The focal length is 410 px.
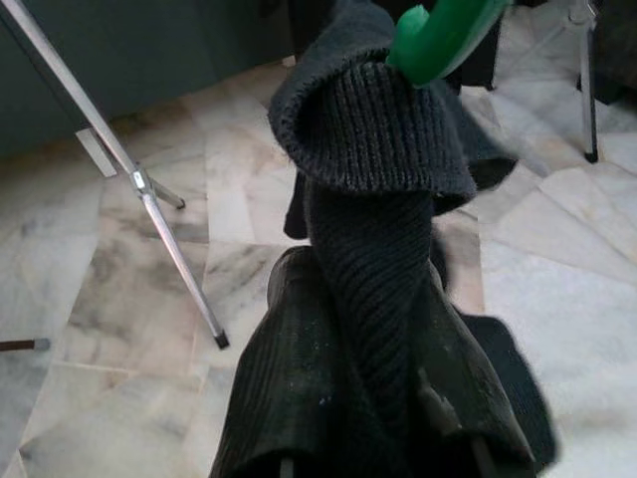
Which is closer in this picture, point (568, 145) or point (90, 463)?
point (90, 463)

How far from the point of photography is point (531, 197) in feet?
3.405

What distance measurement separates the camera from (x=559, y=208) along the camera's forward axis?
1011 millimetres

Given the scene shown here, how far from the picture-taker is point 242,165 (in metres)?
1.179

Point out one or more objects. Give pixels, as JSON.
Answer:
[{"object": "green hanger", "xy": [438, 35]}]

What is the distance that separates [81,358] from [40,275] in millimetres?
281

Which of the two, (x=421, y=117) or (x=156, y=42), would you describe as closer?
(x=421, y=117)

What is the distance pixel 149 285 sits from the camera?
0.950m

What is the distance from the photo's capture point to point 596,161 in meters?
1.095

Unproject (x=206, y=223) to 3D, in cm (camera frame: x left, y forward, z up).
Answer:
(30.8, 105.8, 4.0)

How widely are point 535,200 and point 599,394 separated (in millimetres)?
479

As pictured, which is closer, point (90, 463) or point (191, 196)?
point (90, 463)

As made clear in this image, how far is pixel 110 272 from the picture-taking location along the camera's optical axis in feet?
3.212

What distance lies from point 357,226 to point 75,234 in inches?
47.15

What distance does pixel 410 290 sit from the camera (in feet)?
0.204

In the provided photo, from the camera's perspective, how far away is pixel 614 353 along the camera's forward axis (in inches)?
31.48

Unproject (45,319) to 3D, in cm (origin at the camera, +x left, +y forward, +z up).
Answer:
(63.9, 91.5, -18.4)
